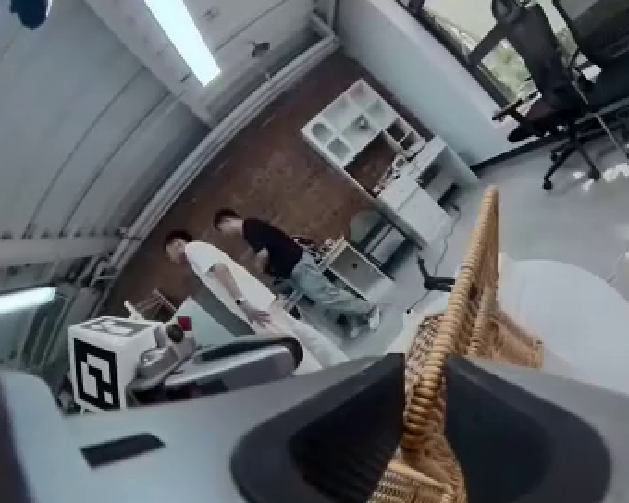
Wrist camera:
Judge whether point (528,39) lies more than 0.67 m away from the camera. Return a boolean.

True

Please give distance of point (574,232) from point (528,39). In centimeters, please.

About 107.9 cm

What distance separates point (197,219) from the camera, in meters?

About 3.597 m

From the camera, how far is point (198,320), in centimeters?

About 304.7 cm

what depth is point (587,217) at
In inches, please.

About 37.1 in

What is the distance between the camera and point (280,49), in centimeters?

About 311.7 cm

